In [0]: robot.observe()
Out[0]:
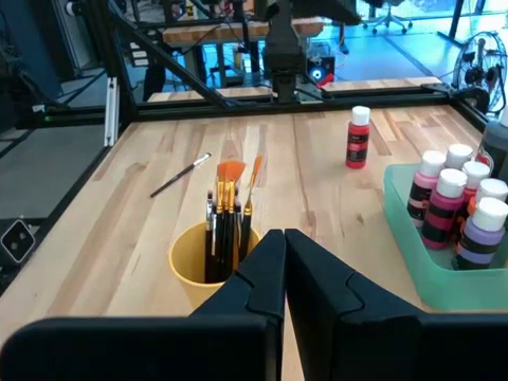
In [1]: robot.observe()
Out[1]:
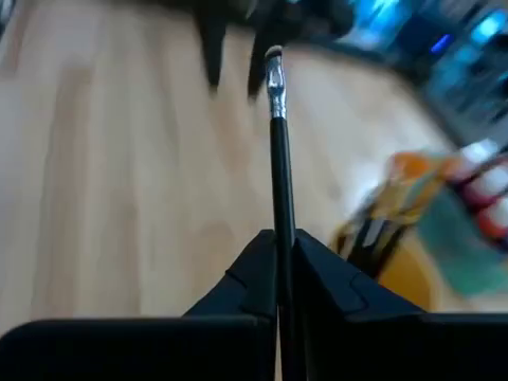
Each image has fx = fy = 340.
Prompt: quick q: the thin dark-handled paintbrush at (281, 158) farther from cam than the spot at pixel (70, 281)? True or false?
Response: False.

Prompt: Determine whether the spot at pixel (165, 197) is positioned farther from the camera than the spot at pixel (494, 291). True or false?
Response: False.

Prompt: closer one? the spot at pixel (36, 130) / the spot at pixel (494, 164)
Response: The spot at pixel (36, 130).

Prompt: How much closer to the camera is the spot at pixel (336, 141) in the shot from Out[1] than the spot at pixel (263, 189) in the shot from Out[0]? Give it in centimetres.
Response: 7.2 cm.

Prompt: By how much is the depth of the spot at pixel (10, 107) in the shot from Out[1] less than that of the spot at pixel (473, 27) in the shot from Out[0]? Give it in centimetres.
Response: 365.9 cm.

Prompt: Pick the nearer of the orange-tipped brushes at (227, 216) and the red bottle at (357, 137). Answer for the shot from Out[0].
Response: The orange-tipped brushes.

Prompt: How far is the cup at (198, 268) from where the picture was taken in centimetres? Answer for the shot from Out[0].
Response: 33.7 cm.

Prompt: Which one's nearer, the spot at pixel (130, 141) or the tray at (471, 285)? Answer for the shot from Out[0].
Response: The tray at (471, 285).

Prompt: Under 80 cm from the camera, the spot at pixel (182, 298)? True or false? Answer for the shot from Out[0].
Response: True.

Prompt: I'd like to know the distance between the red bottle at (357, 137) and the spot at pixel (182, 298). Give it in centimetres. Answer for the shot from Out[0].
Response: 35.2 cm.

